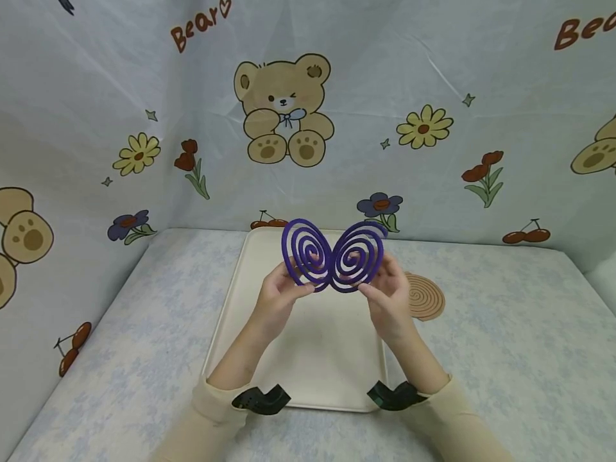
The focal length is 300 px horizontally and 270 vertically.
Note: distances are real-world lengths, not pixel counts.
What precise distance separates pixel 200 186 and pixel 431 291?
556 mm

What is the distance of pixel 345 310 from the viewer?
1.957 ft

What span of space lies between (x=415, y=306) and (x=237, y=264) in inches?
15.37

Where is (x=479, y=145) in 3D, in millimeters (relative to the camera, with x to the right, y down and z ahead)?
(313, -174, 556)

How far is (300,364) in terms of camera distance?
0.516 m

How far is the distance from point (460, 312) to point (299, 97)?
54.0 cm

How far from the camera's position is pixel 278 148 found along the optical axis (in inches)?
23.52

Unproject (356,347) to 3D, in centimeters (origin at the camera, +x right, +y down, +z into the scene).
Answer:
(8.7, 23.0, 53.8)

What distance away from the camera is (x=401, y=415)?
0.464m

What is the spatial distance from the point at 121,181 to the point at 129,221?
149 millimetres

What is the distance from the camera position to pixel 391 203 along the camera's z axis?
2.191 ft

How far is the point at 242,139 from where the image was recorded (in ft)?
1.832

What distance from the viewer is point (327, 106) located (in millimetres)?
532

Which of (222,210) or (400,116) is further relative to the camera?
(222,210)

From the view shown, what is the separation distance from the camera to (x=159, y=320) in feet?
1.912

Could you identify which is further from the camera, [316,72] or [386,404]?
[316,72]

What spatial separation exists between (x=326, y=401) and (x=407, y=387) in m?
0.143

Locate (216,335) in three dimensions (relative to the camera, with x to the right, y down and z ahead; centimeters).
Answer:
(-17.0, 21.5, 55.5)

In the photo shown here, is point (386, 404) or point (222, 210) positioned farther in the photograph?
point (222, 210)

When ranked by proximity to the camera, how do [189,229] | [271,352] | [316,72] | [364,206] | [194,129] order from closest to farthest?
[316,72], [271,352], [194,129], [364,206], [189,229]

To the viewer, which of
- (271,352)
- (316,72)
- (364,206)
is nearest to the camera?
(316,72)

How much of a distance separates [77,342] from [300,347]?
400 mm

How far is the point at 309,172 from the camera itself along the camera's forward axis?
62.9 cm
